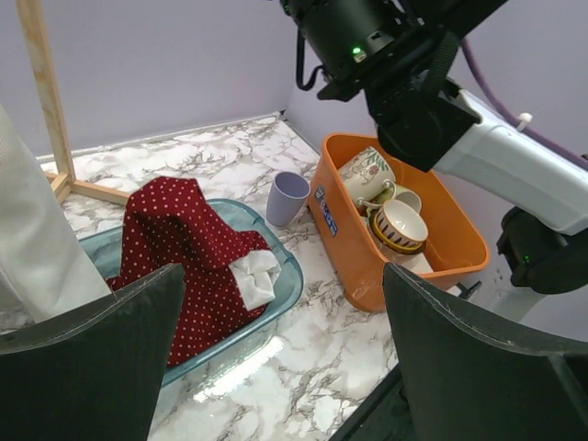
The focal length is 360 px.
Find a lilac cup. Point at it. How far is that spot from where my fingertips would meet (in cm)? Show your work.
Where the fingertips would meet: at (281, 270), depth ~ 14.9 cm
Lilac cup: at (287, 197), depth ~ 70.9 cm
Ahead = object depth - fingertip depth = 70.9 - 14.9 = 56.0 cm
Right of the fingertips ~ -1.2 cm
Down from the fingertips ~ -7.4 cm
Total distance = sqrt(ahead**2 + right**2 + down**2) = sqrt(56.0**2 + (-1.2)**2 + (-7.4)**2) = 56.5 cm
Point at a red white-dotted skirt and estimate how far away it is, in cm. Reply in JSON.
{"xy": [185, 239], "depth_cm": 48.7}
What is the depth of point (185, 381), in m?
0.53
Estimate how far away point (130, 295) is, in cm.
10.5
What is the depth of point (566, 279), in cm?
36.9
